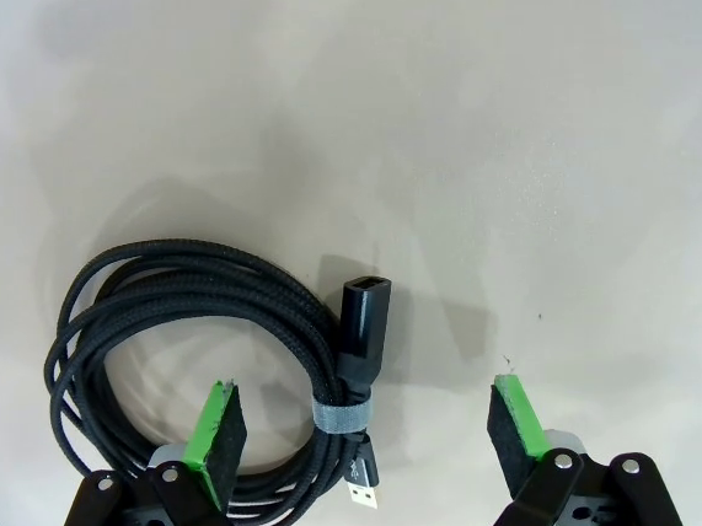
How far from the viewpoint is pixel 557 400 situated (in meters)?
0.161

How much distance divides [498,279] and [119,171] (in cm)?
13.1

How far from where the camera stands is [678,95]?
11.7 cm

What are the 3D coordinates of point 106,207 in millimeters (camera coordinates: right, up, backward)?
(-84, 19, -136)

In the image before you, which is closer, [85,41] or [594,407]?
[85,41]

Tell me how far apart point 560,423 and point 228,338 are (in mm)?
139

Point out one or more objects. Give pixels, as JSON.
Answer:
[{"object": "coiled cable", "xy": [207, 338]}]

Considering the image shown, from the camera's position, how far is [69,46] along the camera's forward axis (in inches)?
4.58

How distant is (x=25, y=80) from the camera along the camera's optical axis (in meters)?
0.120

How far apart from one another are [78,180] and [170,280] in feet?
0.172

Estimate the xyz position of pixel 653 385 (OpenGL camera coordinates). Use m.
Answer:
(0.133, -0.053, -0.159)

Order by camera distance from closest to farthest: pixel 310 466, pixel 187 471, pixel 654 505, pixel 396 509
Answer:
pixel 654 505, pixel 187 471, pixel 310 466, pixel 396 509

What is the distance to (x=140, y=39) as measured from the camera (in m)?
0.117

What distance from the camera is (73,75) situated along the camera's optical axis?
0.120 meters

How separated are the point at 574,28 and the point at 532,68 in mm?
21

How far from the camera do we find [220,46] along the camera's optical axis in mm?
118

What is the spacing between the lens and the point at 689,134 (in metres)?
0.122

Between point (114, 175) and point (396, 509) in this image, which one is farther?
point (396, 509)
